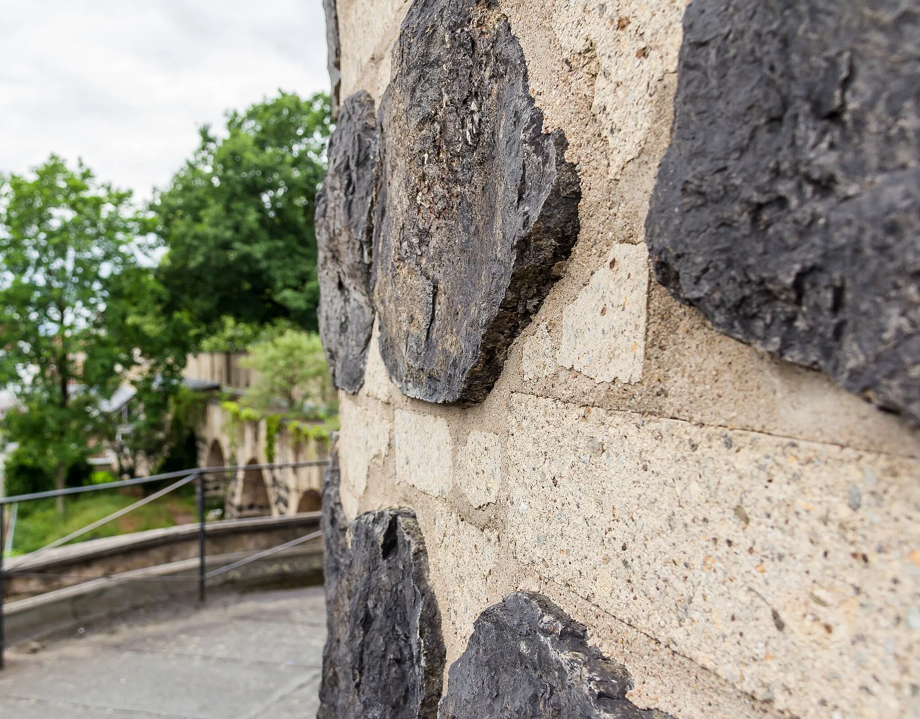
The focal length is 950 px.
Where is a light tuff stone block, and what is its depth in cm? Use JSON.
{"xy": [609, 318], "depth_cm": 107.1}
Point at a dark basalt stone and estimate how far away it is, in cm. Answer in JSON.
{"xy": [346, 242], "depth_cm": 127.4}
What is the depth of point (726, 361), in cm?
103.7
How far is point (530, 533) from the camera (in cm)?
111.2
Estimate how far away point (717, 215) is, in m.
1.026
